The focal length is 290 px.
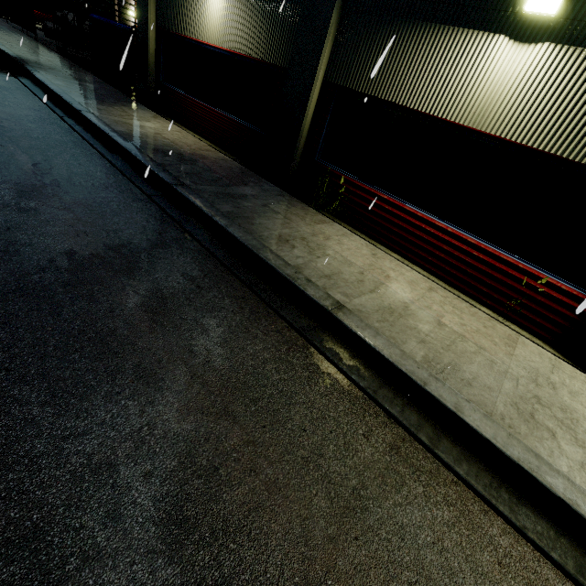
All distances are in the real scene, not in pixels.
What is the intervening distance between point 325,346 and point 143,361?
195cm

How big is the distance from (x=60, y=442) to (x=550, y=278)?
664 centimetres

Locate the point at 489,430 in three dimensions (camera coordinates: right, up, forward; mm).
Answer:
(1944, -1364, 2900)

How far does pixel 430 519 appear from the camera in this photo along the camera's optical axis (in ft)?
7.70

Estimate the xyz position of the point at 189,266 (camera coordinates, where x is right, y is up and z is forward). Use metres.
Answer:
(-1.47, 0.37, 4.14)

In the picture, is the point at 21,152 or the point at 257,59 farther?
the point at 257,59

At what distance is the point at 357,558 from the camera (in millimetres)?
2002

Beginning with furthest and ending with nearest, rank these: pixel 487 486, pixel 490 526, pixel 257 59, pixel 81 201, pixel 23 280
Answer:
pixel 257 59 > pixel 81 201 > pixel 23 280 > pixel 487 486 > pixel 490 526

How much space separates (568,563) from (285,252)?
4.37 meters

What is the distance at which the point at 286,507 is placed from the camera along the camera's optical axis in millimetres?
2123

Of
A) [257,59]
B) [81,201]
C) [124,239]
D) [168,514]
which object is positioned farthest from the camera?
[257,59]

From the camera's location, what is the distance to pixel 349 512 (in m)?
2.22

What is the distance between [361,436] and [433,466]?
0.72 meters

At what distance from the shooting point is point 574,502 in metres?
2.52

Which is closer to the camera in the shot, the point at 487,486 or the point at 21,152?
the point at 487,486

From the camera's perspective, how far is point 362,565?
1.98m

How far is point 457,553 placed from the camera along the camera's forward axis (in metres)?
2.21

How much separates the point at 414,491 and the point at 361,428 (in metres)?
0.63

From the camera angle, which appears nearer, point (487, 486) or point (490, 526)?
point (490, 526)

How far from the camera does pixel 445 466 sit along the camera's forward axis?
9.05 feet

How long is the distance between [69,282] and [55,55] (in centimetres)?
1915

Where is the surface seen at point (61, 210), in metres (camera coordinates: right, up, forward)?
(-3.43, 1.23, 4.35)

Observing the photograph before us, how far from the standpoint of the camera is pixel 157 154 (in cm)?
691
